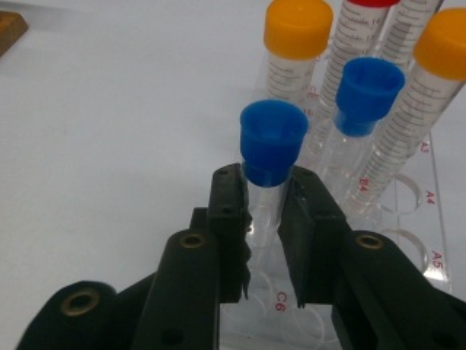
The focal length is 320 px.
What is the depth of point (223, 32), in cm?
29.5
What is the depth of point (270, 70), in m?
0.111
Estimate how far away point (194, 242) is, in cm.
7.2
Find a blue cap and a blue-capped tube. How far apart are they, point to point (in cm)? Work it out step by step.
Blue cap: pixel (273, 120), depth ≈ 7.3 cm
Blue-capped tube: pixel (373, 79), depth ≈ 8.5 cm
Difference across the image ≈ 3.2 cm
Depth difference = 8.5 - 7.3 = 1.2 cm
Total distance = √(difference across the image² + depth difference²) = √(3.2² + 1.2²) = 3.4 cm
